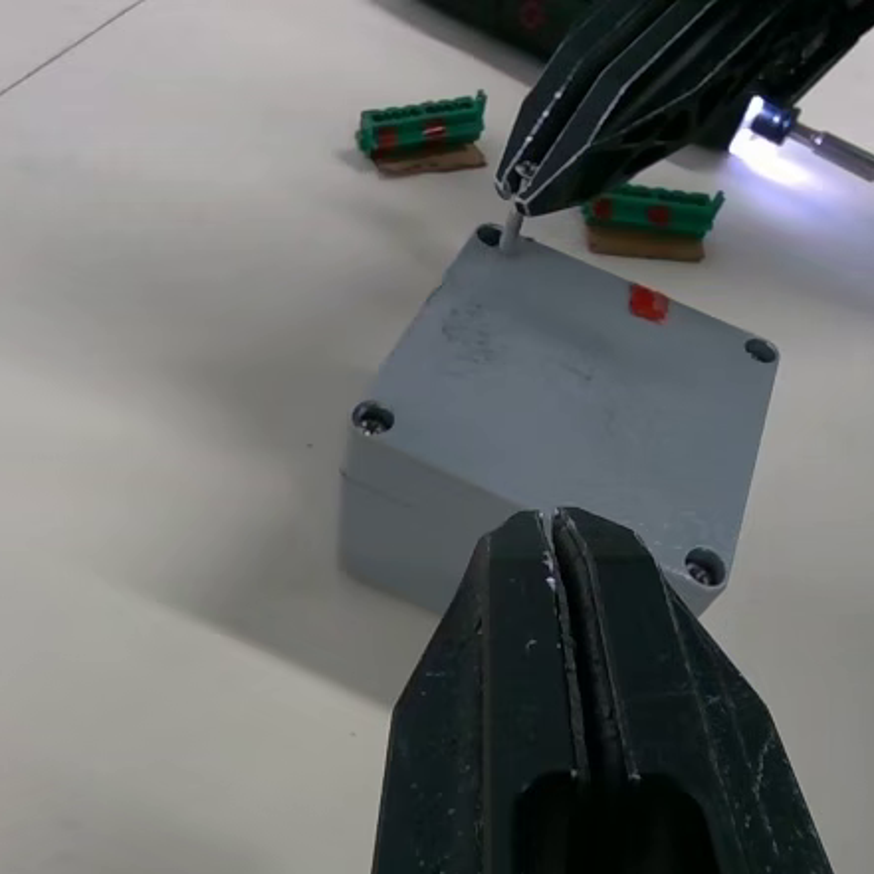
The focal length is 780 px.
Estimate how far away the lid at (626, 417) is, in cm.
15.0
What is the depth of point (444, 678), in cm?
6.4
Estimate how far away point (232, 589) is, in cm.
16.6
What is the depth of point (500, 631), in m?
0.07
